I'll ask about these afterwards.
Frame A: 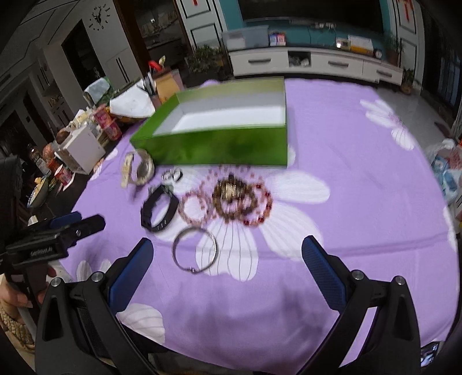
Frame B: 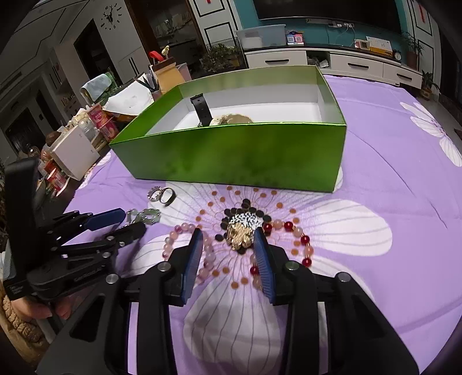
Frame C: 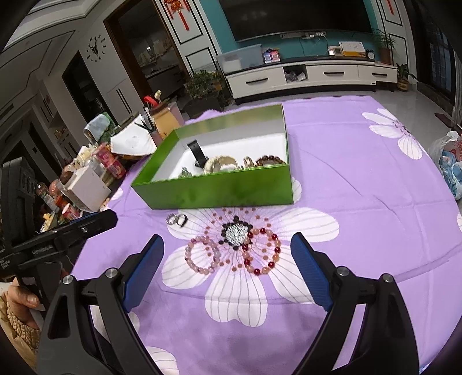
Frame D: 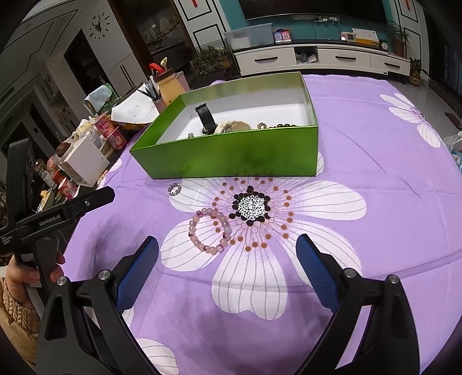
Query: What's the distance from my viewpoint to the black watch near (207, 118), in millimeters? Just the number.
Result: 294
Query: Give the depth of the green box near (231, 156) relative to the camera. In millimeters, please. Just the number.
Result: 215
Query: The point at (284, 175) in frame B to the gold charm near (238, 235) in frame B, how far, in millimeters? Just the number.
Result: 67
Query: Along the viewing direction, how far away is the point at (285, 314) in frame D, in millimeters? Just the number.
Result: 123
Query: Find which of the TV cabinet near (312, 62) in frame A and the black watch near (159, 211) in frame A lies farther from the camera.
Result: TV cabinet
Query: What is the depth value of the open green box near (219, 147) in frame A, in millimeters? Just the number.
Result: 258
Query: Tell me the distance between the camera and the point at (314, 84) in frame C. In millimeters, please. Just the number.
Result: 1457
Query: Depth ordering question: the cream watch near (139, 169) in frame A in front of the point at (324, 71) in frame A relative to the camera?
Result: Yes
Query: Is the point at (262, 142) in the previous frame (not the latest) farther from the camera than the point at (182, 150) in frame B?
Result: Yes
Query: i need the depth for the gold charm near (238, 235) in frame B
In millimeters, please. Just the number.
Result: 145
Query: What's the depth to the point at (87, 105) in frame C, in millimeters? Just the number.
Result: 2638
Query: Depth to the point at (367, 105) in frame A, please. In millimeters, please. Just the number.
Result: 327
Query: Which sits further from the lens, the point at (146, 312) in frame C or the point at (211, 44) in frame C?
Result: point at (211, 44) in frame C
